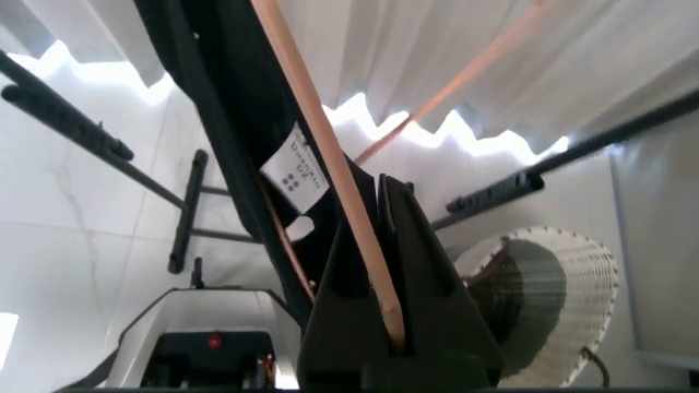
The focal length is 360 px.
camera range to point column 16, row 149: 106.4 cm
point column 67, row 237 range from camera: 103.7 cm
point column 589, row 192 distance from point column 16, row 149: 195.3 cm
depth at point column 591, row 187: 132.2 cm
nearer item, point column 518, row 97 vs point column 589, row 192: point column 518, row 97
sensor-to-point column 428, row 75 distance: 100.8 cm
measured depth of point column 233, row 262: 109.2 cm
